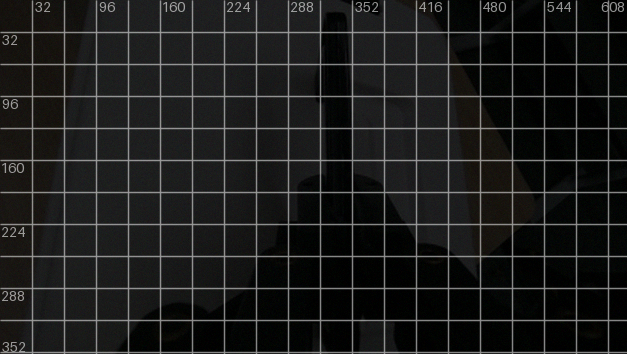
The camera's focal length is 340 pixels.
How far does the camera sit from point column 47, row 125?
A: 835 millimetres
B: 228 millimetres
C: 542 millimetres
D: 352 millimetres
B
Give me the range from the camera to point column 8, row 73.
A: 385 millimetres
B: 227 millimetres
B
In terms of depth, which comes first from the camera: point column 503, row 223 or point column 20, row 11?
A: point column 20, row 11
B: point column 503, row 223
A
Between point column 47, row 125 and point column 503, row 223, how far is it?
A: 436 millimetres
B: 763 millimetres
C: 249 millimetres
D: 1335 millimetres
A
